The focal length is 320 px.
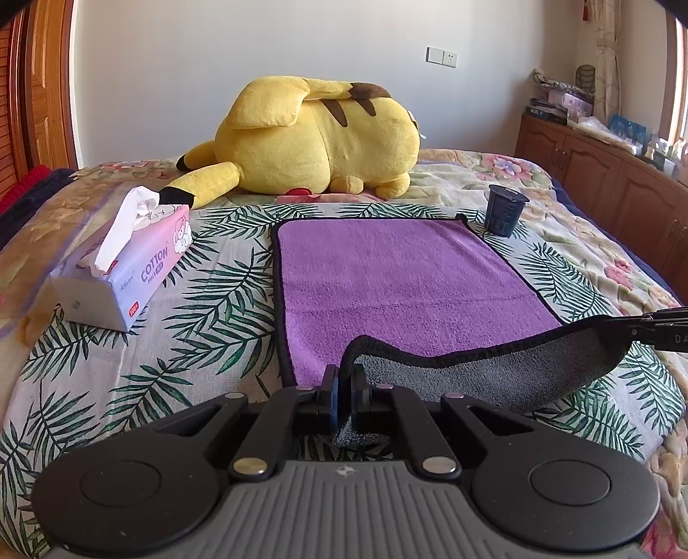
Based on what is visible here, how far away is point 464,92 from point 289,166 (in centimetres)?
143.1

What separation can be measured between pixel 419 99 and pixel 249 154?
1.309m

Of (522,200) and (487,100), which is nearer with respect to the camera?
(522,200)

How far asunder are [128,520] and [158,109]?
1713 millimetres

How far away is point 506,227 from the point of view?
439mm

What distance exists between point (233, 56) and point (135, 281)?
1.438 meters

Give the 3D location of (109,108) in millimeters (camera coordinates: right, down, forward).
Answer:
(-1193, -950, 1054)

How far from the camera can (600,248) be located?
0.548 meters

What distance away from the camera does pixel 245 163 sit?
471mm

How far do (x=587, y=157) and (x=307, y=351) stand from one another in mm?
1598

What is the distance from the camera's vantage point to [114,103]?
1.049 meters

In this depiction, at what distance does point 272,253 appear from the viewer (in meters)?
0.335

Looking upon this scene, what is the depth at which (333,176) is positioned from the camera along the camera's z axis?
1.797 ft

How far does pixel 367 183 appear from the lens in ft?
1.904

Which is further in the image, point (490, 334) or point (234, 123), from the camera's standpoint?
point (234, 123)

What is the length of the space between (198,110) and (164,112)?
7.15 inches

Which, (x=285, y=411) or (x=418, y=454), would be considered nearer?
(x=418, y=454)

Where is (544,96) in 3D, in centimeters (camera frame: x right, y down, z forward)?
(113.0, -115.7, 130.1)

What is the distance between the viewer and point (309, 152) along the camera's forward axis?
0.499 m

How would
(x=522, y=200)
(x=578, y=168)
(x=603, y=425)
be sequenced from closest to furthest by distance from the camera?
(x=603, y=425), (x=522, y=200), (x=578, y=168)

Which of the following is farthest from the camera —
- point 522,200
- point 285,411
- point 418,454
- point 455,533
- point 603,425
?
point 522,200

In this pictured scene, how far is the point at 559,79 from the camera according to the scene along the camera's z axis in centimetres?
129.8

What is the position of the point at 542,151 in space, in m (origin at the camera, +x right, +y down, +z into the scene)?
(1.067, -0.803, 1.381)
